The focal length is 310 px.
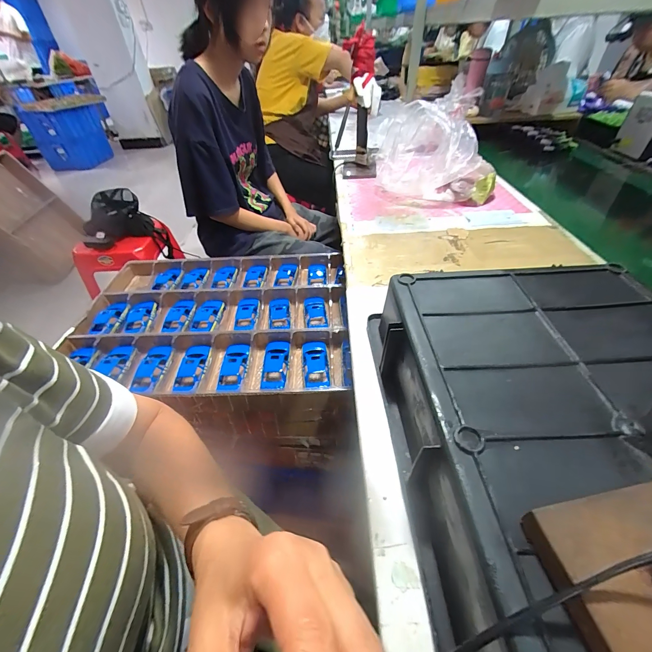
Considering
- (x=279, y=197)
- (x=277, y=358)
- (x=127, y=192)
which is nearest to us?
(x=277, y=358)

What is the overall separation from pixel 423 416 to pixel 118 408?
0.271 metres

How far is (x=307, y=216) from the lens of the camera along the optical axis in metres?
1.175

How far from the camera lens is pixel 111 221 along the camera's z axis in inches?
49.88

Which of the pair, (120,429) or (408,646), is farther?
(120,429)

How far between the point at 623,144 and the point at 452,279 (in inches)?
43.32

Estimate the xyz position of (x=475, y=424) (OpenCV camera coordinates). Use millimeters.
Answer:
(110, 72, 230)

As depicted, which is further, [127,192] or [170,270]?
[127,192]

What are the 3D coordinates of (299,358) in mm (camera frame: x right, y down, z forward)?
(-55, 68, 646)

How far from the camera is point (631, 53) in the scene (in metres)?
1.512

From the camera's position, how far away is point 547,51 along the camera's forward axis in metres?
1.196

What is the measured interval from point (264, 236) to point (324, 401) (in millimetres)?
667

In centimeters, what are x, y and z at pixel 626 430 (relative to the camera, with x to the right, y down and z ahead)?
(21.7, 7.6, 22.4)

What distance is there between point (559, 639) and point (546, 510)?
0.054 meters

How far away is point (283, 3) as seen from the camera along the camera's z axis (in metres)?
1.414

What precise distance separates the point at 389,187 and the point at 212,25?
1.988ft

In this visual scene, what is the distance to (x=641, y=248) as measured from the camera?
1.112 metres

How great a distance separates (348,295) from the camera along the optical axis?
505 millimetres

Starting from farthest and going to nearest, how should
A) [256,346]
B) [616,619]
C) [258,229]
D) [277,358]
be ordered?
[258,229] > [256,346] > [277,358] > [616,619]

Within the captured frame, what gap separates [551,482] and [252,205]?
105.6 cm

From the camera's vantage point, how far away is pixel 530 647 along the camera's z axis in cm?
14.8

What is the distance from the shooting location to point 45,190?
6.897 feet

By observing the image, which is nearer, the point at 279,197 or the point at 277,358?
the point at 277,358
